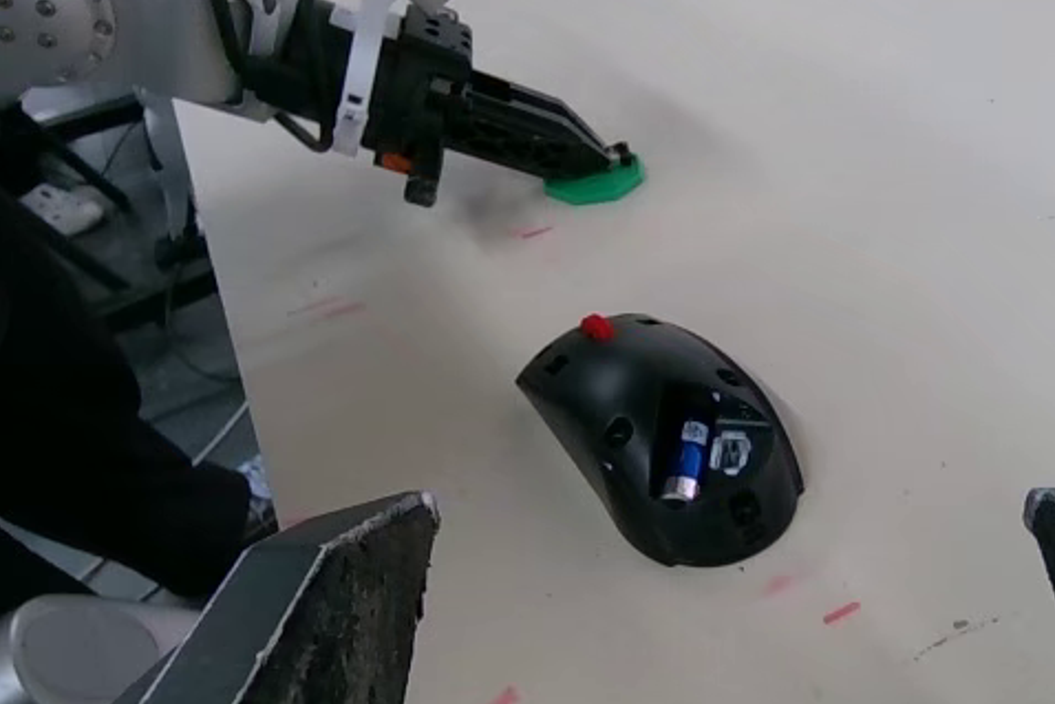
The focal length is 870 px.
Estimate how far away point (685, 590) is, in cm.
24.1
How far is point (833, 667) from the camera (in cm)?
22.0
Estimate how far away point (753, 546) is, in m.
0.24
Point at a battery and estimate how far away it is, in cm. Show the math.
Pixel: (680, 491)
Endpoints: (677, 502), (701, 421)
Span in the image = sqrt((701 - 677)^2 + (502 - 421)^2) = 84 px
Physical span ≈ 2.5 cm
Depth = focal length * physical span / span in the image = 870 * 2.5 / 84 = 25.9 cm
